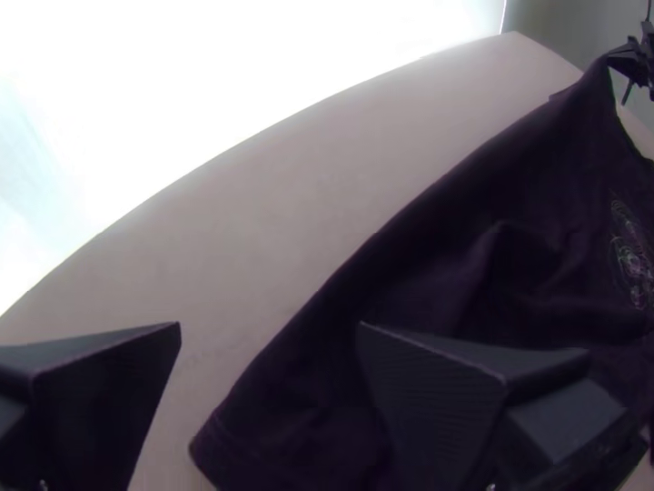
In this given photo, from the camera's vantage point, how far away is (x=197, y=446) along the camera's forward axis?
5.06 inches

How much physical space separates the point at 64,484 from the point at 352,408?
0.400 feet

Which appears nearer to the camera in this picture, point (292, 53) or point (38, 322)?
point (38, 322)

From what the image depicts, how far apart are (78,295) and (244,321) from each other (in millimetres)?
133

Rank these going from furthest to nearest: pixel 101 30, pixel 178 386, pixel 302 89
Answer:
1. pixel 302 89
2. pixel 101 30
3. pixel 178 386

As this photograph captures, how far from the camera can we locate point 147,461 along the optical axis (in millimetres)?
121

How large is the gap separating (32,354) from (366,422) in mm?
136

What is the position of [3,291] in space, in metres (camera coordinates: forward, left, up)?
(0.218, 0.379, -0.055)

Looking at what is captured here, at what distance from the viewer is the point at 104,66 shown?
204 mm

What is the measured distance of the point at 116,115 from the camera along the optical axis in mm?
245

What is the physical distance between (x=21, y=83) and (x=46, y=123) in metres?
0.05

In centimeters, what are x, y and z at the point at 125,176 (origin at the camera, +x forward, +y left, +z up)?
(29.5, 22.3, 8.0)

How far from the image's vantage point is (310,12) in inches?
12.74

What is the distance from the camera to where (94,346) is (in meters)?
0.05

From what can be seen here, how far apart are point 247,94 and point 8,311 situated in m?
0.36

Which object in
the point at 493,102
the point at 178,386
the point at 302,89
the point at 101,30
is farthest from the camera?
the point at 302,89

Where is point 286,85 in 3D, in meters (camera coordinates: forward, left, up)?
(0.375, 0.046, 0.211)

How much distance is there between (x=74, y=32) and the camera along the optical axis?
15.7 cm

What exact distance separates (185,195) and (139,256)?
61 millimetres

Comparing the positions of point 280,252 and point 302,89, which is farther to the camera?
point 302,89

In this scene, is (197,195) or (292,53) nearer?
(197,195)

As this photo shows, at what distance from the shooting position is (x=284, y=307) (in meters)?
0.18

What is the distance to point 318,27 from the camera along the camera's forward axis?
1.137ft
